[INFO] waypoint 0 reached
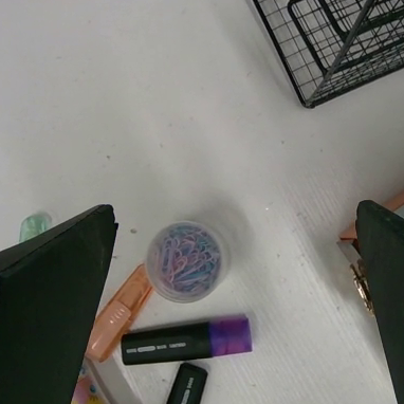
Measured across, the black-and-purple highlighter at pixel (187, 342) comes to 3 centimetres.
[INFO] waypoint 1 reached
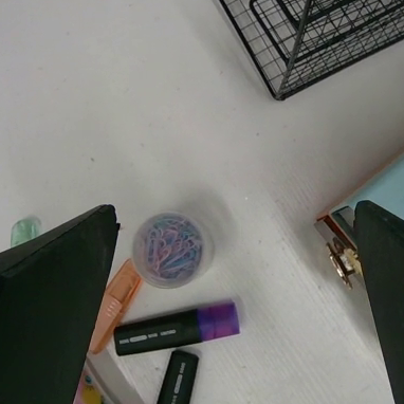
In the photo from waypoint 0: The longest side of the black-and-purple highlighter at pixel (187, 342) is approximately 11 centimetres.
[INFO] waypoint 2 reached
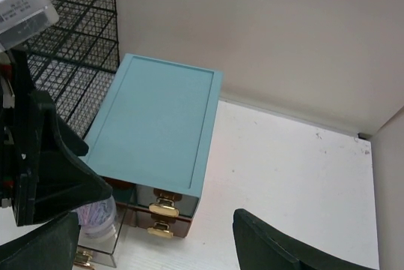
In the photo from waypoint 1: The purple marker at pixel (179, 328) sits 35 centimetres from the camera.
